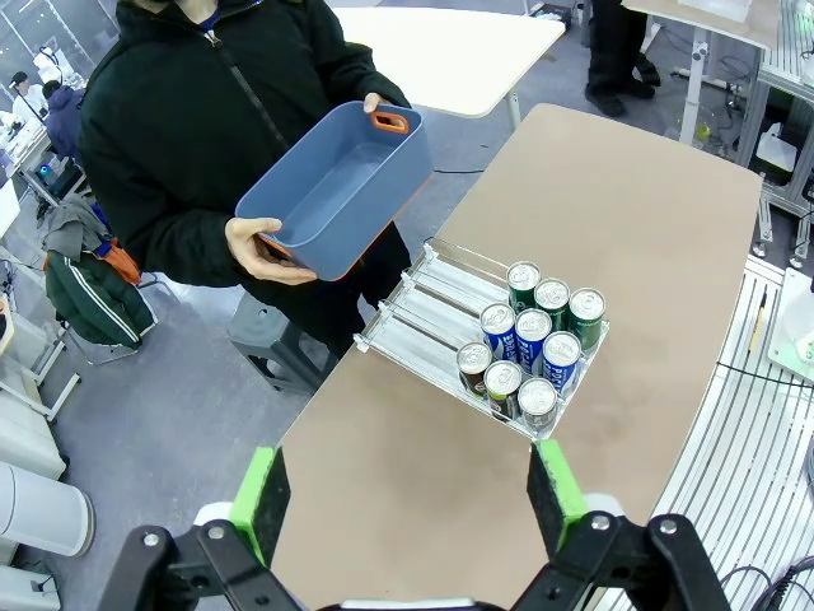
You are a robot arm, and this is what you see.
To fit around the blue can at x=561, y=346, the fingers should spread 0.05 m.
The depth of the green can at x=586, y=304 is 0.61 m.
